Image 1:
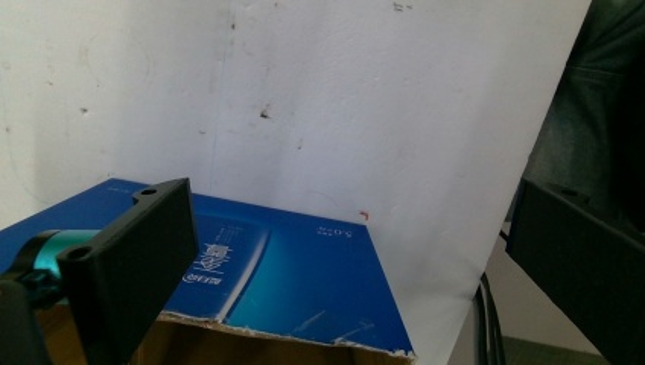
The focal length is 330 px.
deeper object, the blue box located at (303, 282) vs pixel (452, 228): pixel (452, 228)
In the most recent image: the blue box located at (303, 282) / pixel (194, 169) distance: 158 millimeters
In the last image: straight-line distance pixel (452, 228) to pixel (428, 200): 44 millimeters
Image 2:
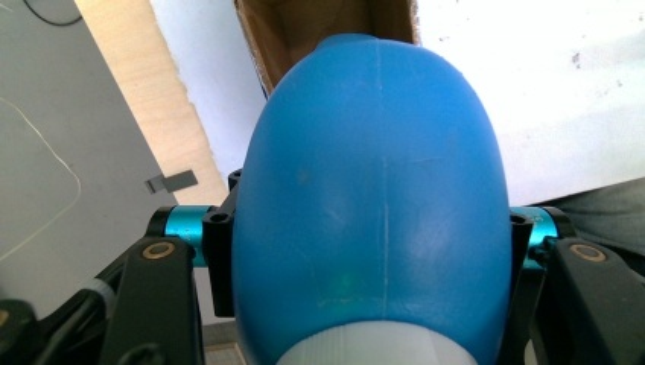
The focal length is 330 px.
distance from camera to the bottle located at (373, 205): 66 millimeters
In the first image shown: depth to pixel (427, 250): 346 millimeters
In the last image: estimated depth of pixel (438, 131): 71 millimeters
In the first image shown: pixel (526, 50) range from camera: 291 millimeters
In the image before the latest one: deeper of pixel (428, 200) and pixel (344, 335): pixel (428, 200)
